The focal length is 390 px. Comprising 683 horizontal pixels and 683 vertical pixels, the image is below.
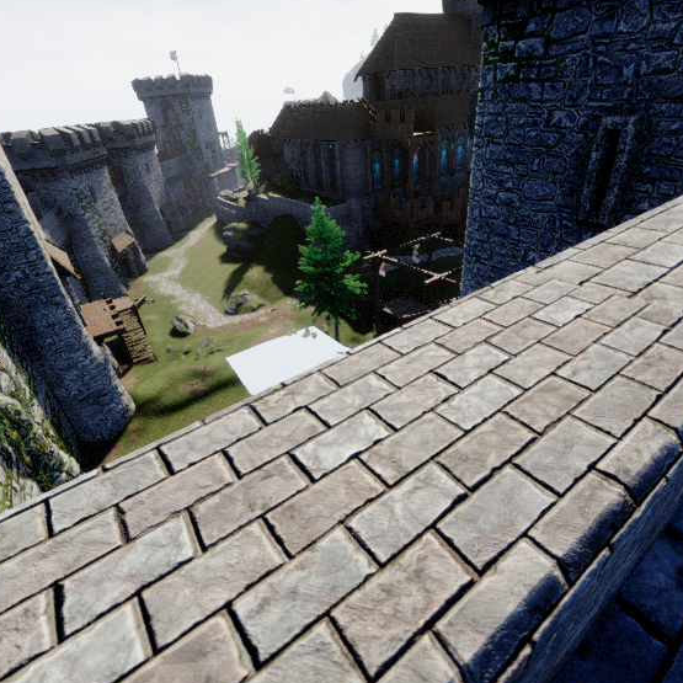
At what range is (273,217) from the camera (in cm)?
5209

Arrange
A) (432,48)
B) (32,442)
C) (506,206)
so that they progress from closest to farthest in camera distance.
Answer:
(506,206), (32,442), (432,48)

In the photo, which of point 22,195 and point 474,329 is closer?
point 474,329

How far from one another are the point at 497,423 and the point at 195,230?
246 feet

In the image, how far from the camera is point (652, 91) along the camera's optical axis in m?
8.32

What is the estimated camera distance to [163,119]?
78537mm

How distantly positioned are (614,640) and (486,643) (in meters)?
1.30

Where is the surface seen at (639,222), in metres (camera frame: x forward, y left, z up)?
(2.52, -1.89, 0.76)

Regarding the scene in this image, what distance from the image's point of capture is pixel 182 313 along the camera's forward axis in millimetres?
41210

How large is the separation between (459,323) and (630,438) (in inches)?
28.4

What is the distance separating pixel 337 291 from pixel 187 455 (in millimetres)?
28277

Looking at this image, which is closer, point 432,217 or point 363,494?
point 363,494

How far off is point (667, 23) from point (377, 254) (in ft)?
70.8

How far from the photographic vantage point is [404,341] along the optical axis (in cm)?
152

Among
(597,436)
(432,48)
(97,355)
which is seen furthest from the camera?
(432,48)

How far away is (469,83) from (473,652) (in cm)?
6349

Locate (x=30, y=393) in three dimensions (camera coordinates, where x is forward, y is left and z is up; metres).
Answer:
(17.66, 14.03, -2.34)

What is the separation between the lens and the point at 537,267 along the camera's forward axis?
2.03 m

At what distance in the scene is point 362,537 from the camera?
0.86 m

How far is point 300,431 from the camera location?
1.15 meters

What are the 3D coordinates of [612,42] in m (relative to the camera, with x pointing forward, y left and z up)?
(8.56, -5.82, 6.42)

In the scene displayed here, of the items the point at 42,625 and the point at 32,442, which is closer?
the point at 42,625

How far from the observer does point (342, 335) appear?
33228mm
